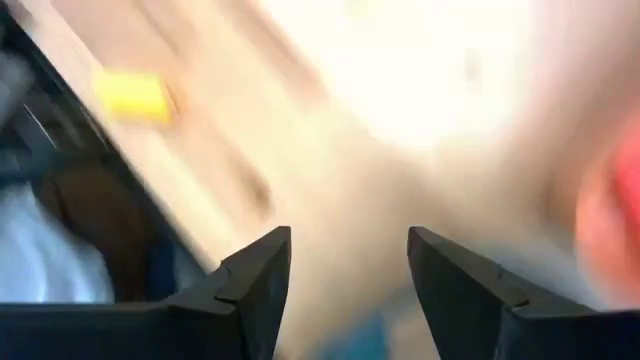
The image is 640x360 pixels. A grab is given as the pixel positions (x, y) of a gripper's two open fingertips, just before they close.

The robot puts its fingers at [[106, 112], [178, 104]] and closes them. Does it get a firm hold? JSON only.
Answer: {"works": false, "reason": "blocked"}

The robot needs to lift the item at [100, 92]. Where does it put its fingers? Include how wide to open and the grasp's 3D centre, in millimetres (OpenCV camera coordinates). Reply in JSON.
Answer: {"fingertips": [[136, 62], [136, 128]], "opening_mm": 56, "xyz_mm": [-160, -74, 277]}

